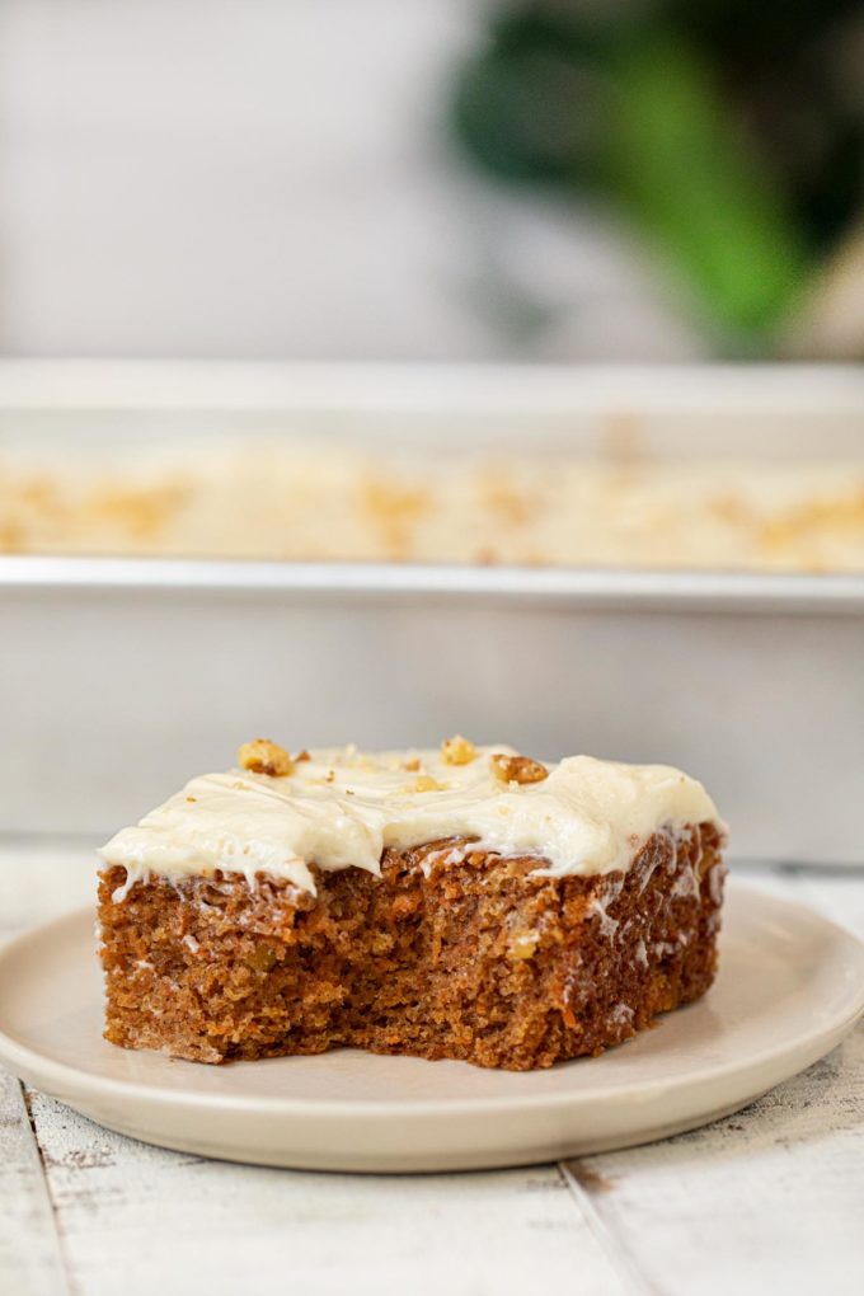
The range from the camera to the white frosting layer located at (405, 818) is 39 centimeters.
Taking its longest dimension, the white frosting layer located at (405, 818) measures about 10 centimeters.
